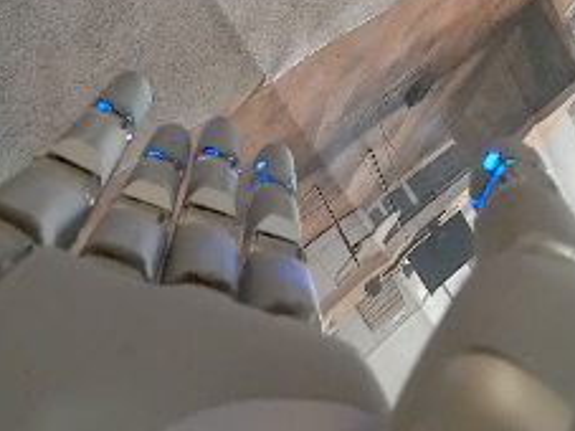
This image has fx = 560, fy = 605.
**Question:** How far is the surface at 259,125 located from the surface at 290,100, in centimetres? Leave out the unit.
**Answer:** 3.5

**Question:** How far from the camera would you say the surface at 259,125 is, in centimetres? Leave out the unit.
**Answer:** 50.1

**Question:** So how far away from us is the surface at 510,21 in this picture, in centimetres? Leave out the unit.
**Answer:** 55.9

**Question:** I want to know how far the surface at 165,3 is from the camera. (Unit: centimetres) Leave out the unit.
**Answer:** 44.5

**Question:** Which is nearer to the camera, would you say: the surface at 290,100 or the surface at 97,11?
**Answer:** surface at 97,11

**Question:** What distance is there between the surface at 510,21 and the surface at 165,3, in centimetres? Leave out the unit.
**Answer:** 35.1

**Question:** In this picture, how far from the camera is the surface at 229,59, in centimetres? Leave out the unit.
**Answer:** 47.5

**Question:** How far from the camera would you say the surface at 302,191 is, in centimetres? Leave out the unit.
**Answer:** 53.6

